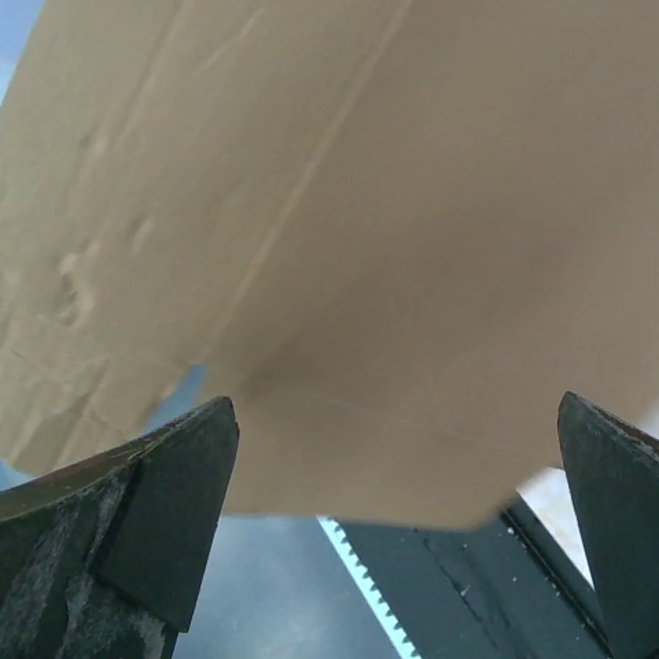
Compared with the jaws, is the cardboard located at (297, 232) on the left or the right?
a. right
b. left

b

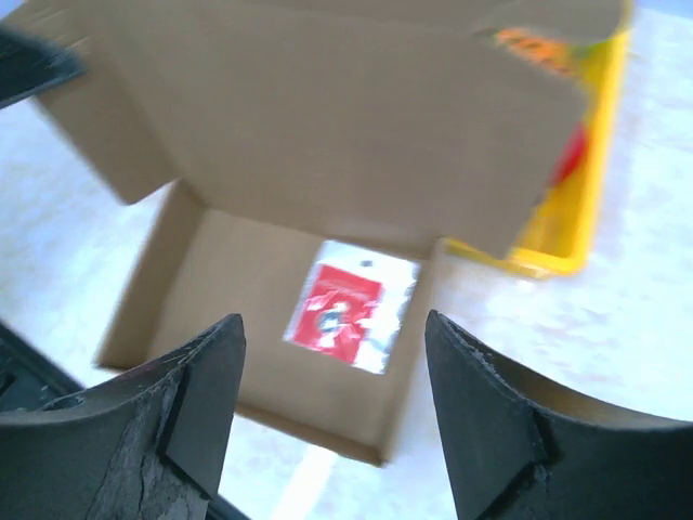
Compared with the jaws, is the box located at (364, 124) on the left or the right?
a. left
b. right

b

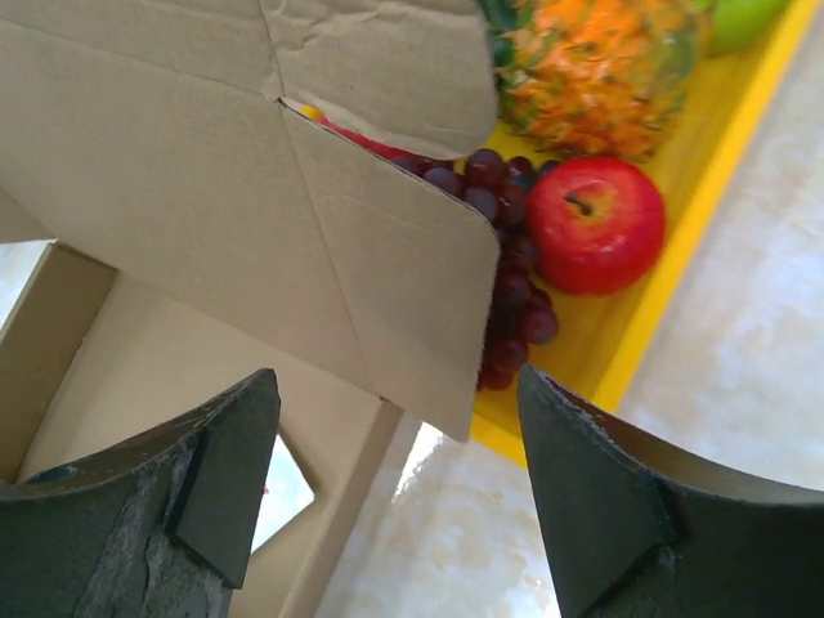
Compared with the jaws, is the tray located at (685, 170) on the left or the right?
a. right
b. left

a

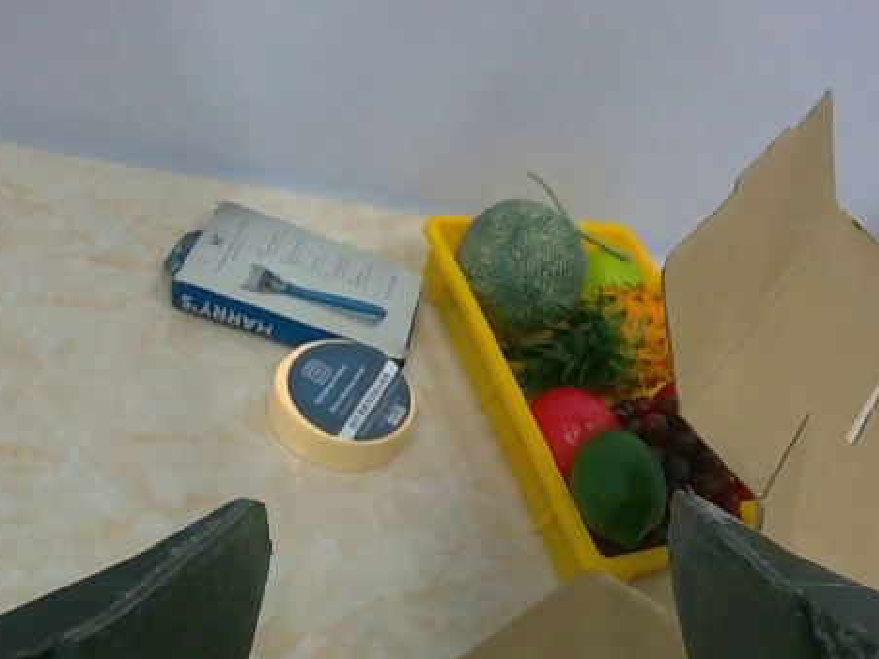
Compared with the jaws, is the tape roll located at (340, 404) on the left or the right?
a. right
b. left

b

